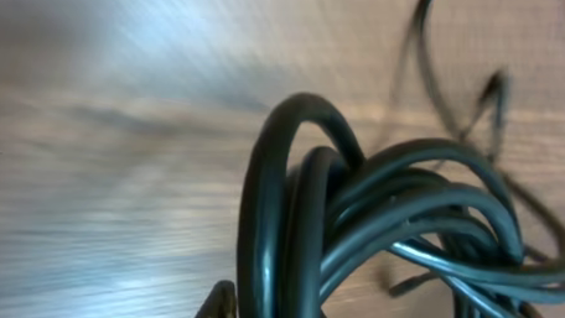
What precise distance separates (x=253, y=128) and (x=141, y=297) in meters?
0.09

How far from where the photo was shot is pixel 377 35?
0.676 ft

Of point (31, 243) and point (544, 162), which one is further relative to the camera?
point (544, 162)

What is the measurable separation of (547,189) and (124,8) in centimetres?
31.7

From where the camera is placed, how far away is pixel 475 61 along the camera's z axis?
9.56 inches

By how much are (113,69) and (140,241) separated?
0.07 m

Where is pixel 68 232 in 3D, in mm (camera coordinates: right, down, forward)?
(-86, 29, 159)

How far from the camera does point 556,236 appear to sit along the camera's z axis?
1.084 feet

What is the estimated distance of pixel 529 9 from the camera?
25.4cm

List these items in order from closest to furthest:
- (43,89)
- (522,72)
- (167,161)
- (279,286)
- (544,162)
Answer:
(279,286)
(43,89)
(167,161)
(522,72)
(544,162)

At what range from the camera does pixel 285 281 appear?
72 mm

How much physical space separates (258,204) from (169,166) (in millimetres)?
106

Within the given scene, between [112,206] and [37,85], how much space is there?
54 millimetres

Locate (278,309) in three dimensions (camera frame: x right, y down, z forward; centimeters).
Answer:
(-0.1, 2.7, 7.1)

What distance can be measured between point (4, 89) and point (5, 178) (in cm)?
3.3

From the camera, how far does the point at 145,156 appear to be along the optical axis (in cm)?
16.6

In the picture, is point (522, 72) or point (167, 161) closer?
point (167, 161)

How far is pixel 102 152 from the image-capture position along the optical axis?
0.518 ft

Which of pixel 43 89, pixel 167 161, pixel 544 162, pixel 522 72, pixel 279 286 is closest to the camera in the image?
pixel 279 286

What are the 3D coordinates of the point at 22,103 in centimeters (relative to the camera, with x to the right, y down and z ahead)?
(-9.4, -2.0, 14.2)

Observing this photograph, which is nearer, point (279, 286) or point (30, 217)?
point (279, 286)

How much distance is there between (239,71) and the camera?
0.580 feet

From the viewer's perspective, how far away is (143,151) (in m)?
0.17
